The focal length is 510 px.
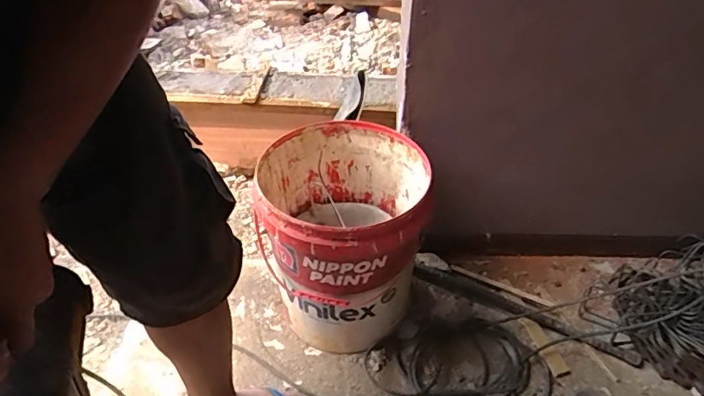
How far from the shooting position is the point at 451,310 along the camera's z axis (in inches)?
44.60

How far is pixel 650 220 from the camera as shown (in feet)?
4.002

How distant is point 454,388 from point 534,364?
7.15 inches

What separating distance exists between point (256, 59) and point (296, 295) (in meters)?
1.252

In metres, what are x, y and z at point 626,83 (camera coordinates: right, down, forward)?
(0.532, -0.223, 0.963)

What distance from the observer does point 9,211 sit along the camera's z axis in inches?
15.47

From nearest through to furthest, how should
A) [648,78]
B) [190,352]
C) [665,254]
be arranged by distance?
[190,352]
[648,78]
[665,254]

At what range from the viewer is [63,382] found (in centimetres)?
44.1

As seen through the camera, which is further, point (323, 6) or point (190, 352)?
point (323, 6)

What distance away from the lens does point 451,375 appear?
0.999 m

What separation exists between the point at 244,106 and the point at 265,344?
2.193 feet

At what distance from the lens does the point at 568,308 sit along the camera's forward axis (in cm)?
111.8

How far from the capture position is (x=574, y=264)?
4.044ft

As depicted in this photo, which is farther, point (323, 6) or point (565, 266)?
point (323, 6)

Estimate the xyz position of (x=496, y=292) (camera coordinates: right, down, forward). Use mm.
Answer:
(337, 219, 1162)

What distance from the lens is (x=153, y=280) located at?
553 millimetres

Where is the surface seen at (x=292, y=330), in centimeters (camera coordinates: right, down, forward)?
(-12.3, 27.9, 107.7)

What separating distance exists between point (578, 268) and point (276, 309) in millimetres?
733

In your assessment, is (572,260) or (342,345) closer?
(342,345)

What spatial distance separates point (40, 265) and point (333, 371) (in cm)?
69.1

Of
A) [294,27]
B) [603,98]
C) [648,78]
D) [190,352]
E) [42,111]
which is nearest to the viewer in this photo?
[42,111]

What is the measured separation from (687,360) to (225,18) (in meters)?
2.076

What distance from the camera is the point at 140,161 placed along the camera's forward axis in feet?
1.660
